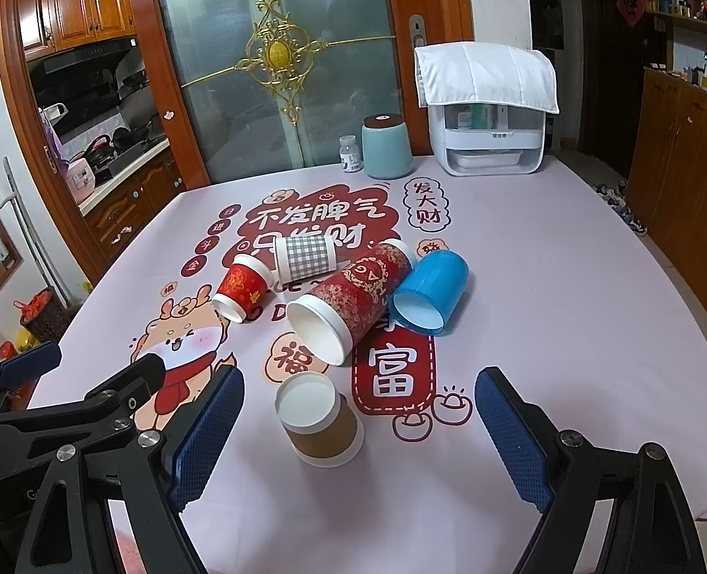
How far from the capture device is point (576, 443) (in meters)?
0.072

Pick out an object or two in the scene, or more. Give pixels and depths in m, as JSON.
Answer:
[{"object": "blue cup", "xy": [430, 293], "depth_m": 0.354}, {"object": "grey checked cup", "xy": [303, 258], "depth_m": 0.458}, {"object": "tall red patterned cup", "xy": [350, 301], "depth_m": 0.345}, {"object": "brown paper cup", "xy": [319, 424], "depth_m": 0.241}, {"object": "small red cup", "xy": [242, 288], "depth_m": 0.427}]

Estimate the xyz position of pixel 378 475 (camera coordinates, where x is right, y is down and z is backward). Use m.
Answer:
(0.023, 0.177, -0.272)

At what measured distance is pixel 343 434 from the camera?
265mm

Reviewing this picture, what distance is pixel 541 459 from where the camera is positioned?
7.0cm

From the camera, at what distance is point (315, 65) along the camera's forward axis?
2.305 feet

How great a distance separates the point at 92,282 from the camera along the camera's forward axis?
3.992 feet

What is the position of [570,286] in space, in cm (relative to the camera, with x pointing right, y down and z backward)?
(31.4, -0.1, -40.2)

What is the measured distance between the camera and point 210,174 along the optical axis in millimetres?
917

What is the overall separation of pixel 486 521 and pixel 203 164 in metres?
1.053

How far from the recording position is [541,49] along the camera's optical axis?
208.4 centimetres

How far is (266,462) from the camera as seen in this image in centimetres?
29.4

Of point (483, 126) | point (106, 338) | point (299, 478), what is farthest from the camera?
point (483, 126)

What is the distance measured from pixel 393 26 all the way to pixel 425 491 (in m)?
0.899

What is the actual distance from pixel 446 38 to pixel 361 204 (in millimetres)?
481

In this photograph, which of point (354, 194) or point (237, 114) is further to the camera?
point (237, 114)

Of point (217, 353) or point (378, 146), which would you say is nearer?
point (217, 353)

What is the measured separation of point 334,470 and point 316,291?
18.8 centimetres
